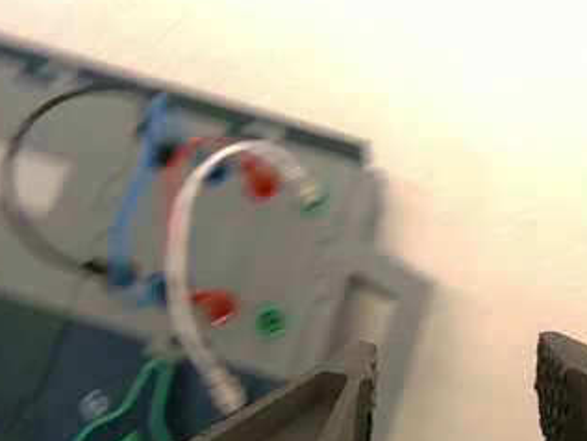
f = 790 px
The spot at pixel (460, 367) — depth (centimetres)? Somewhere near 40.6cm.
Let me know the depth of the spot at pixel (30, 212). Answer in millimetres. Roughly 362mm from the viewpoint.
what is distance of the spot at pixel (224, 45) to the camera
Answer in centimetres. 46.1cm from the camera.
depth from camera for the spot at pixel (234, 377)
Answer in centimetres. Depth: 33.4cm.
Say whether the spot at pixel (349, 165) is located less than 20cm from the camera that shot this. No.
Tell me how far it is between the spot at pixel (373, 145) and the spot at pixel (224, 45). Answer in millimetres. Looks like 104mm.
